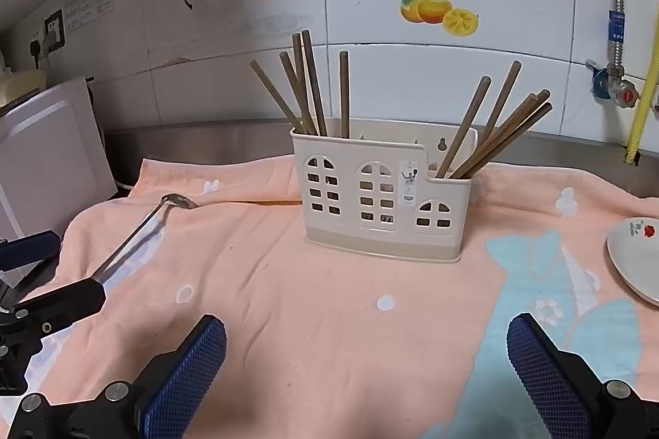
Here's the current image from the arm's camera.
The width of the cream plastic utensil caddy is 18.8 cm.
Between the metal spoon and the cream plastic utensil caddy, the more distant from the lens is the metal spoon.
